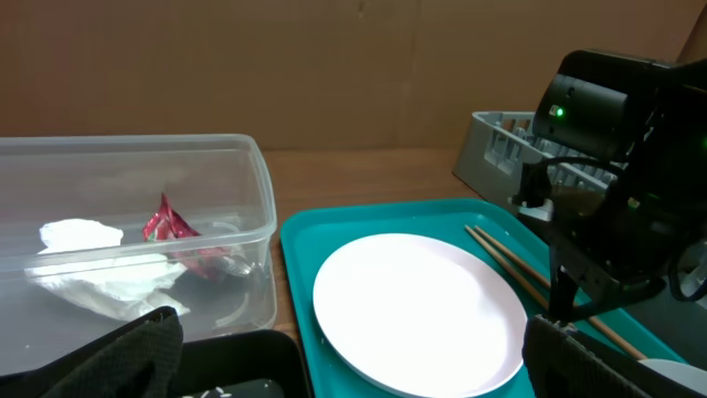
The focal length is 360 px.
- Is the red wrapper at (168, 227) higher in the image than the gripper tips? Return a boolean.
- true
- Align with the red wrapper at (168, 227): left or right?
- left
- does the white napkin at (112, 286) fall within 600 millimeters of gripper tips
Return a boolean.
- true
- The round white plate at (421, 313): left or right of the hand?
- right
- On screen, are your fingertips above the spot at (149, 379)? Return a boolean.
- true
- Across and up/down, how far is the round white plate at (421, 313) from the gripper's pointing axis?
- right: 60 millimeters; down: 159 millimeters
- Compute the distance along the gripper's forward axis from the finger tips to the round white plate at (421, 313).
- 173 millimeters
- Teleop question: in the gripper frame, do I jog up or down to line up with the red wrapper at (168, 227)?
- down
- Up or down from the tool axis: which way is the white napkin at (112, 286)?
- down
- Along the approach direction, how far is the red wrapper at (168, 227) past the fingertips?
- 231 millimeters
